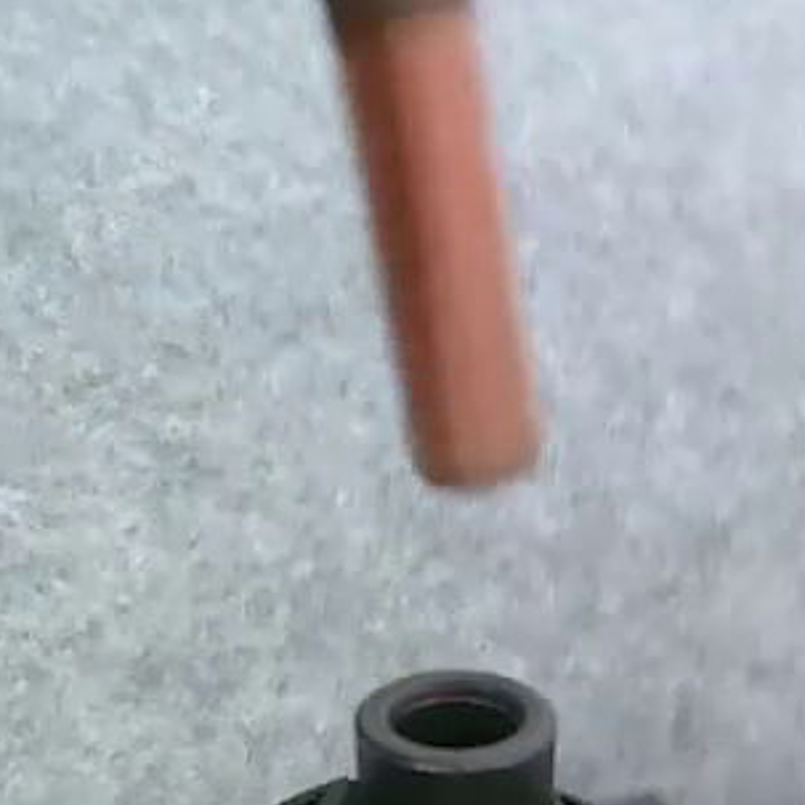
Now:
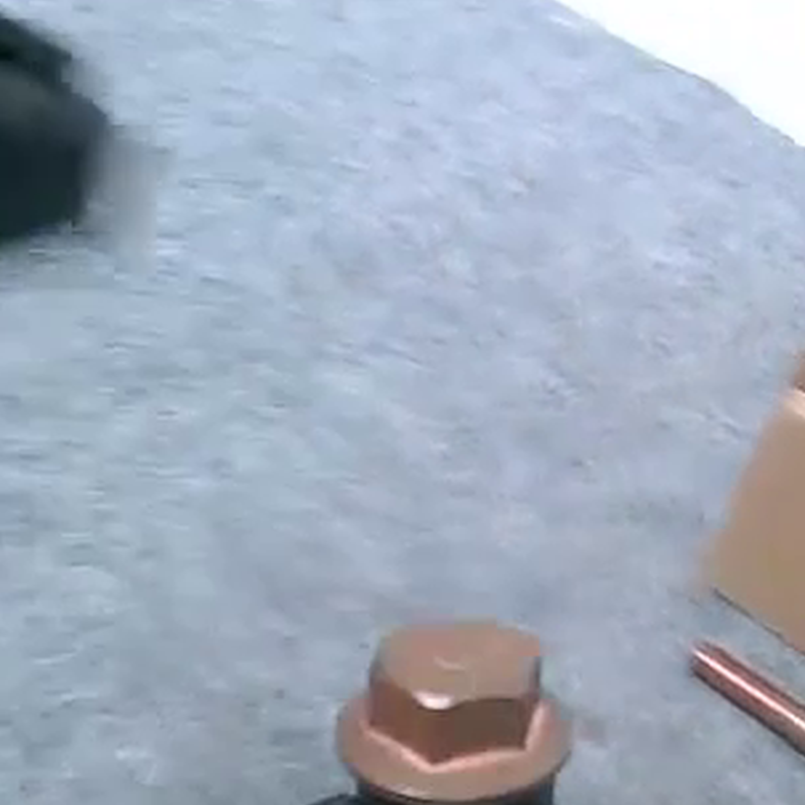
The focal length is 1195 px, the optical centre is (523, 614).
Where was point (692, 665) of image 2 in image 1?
out of view
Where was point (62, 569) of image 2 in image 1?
[215, 519]
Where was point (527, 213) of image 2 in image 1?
[678, 135]
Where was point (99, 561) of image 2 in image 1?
[251, 511]
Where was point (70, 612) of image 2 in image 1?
[224, 562]
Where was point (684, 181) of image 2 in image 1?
out of view
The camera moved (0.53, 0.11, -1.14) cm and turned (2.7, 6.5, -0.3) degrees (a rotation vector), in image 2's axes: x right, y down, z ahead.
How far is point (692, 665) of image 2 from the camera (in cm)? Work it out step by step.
In image 1: out of view, so can't triangulate
Depth ≈ 31.0 cm
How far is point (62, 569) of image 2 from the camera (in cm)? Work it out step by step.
In image 1: (215, 519)
Lens distortion: small
Corrected for the turn = (215, 519) rotated by (-2.7, -6.5, 0.3) degrees = (67, 571)
Disparity in x = 67 - 62 = 5 px, too small to triangulate
Depth ≈ 29.8 cm
